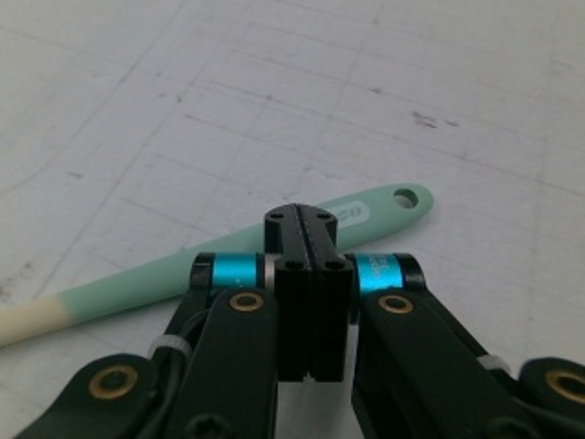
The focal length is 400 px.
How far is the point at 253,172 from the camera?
0.12 meters

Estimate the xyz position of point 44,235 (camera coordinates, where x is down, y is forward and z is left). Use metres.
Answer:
(0.005, 0.109, 0.072)

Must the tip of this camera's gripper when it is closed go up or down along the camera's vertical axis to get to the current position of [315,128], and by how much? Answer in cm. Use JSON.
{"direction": "up", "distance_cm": 3.7}

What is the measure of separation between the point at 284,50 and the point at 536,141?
0.10 meters

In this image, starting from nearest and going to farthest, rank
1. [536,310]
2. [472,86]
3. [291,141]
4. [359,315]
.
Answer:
[359,315]
[536,310]
[291,141]
[472,86]

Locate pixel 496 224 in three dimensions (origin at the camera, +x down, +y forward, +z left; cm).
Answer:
(0.1, 12.5, -6.1)

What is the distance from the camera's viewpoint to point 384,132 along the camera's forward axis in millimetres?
139

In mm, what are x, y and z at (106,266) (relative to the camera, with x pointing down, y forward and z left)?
(13, 105, 52)

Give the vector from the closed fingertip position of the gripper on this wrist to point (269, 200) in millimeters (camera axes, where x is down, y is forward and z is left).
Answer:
(-12, 8, 7)

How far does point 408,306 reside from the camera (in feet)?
0.22

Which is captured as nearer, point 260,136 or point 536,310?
point 536,310

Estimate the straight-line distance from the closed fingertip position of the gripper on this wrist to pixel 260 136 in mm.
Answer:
42

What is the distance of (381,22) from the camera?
6.74 inches

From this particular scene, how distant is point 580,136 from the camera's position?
147mm

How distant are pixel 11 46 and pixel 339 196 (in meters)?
0.15

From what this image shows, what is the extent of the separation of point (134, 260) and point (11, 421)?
0.05 m

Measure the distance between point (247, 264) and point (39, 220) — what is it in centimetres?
7.4

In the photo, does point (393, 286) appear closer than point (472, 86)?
Yes

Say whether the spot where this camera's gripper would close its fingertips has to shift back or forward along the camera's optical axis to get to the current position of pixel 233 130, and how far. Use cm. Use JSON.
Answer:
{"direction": "forward", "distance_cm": 2.1}

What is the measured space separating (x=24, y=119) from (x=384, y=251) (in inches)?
5.08

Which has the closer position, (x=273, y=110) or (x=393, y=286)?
(x=393, y=286)

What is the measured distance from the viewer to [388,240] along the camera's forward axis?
0.370ft

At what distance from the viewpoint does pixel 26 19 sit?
6.30 inches

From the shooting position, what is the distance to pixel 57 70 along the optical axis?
14.5 centimetres

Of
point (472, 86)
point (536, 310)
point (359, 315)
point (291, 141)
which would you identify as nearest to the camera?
point (359, 315)

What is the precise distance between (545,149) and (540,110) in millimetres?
18

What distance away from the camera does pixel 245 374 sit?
1.99 inches
